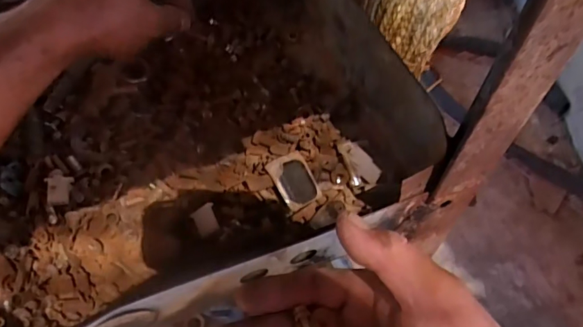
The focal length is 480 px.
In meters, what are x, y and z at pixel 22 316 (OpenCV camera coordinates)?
(-0.169, 0.096, 0.300)

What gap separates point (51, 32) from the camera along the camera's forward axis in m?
0.30

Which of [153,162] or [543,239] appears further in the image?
[543,239]

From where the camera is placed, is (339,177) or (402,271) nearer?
(402,271)

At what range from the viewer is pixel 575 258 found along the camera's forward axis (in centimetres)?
84.9

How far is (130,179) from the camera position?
366mm

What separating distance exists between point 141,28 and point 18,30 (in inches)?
3.34

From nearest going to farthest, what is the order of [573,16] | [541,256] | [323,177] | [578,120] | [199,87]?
[573,16], [323,177], [199,87], [541,256], [578,120]

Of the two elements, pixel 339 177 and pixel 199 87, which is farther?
pixel 199 87

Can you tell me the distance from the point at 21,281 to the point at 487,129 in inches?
12.18

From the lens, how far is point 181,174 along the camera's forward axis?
367mm

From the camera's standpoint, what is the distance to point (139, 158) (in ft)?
1.25

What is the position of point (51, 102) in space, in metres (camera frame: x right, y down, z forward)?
(-0.198, -0.050, 0.395)

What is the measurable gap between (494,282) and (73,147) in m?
0.71

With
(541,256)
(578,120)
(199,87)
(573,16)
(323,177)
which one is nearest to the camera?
(573,16)

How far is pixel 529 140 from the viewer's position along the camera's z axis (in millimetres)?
975

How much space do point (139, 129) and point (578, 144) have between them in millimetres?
902

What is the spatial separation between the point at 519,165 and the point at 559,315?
285 mm

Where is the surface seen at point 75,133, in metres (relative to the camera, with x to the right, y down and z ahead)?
(-0.172, -0.024, 0.382)

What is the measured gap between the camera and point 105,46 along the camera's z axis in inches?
13.03

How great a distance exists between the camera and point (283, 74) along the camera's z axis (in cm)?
43.9

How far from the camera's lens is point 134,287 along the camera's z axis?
32.7 centimetres

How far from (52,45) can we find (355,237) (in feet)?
0.74
